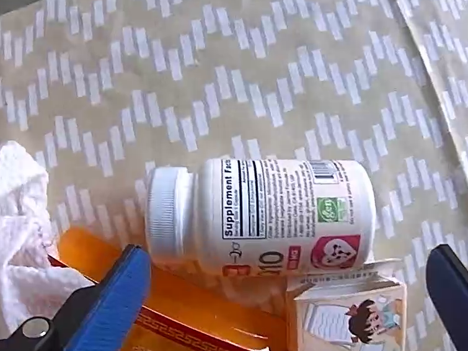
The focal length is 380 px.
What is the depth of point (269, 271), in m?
0.137
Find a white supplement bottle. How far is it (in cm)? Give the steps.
Position in the image: (237, 217)
Opposite edges: (146, 215), (374, 220)
Apparent size = √((374 - 146)² + (220 - 215)²) = 228 px
True size ≈ 8.2 cm
Depth = focal length × true size / apparent size = 380 × 8.2 / 228 = 13.7 cm
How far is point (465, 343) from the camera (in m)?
0.081
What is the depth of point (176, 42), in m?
0.176
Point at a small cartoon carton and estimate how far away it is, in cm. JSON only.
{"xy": [344, 323], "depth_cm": 15.9}
